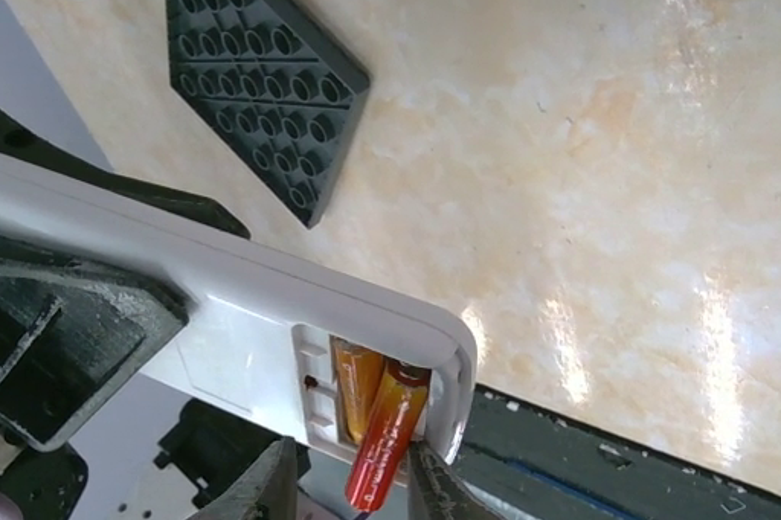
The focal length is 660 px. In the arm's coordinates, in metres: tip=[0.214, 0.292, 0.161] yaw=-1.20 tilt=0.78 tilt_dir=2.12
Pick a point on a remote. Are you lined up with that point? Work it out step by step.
Remote: pixel (226, 292)
Spot straight below the gripper: (685, 141)
Offset right in the picture ~ -0.032 m
Offset up in the picture ~ 0.032 m (measured parallel to the ground, though from here the point appears below the landing spot)
Picture right, in the arm's axes = (cos(yaw), sin(yaw)) = (cos(-1.20), sin(-1.20)) = (0.362, -0.932)
Picture up, in the arm's axes = (-sin(yaw), cos(yaw)) = (0.932, 0.362)
Move = offset right * picture right + offset up * picture up = -0.032 * (0.362, -0.932) + 0.032 * (0.932, 0.362) = (0.018, 0.041) m
New position = tip + move = (0.214, 0.292) + (0.018, 0.041) = (0.232, 0.333) m
Distance to move = sqrt(0.018**2 + 0.041**2) = 0.045 m
Lined up (within 0.02 m)? 0.045 >= 0.02, so no
